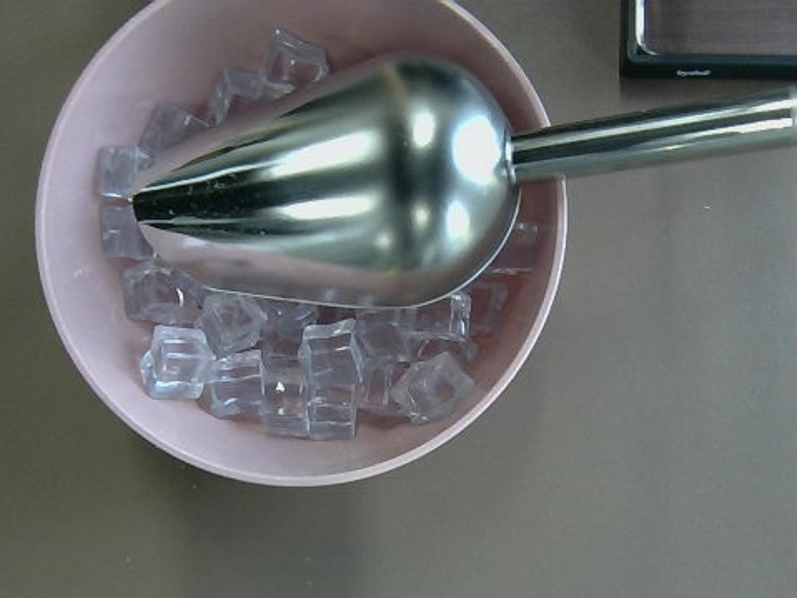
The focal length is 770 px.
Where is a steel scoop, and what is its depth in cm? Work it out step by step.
Position in the image: (370, 190)
Edges: (426, 58), (505, 240)
Span in the image = √((505 − 426)² + (240 − 58)²) = 198 px
Physical span ≈ 7.1 cm
Depth = focal length × physical span ÷ span in the image = 770 × 7.1 ÷ 198 = 27.6 cm
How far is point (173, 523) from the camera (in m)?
0.385
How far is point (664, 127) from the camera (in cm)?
25.8
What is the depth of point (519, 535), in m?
0.379
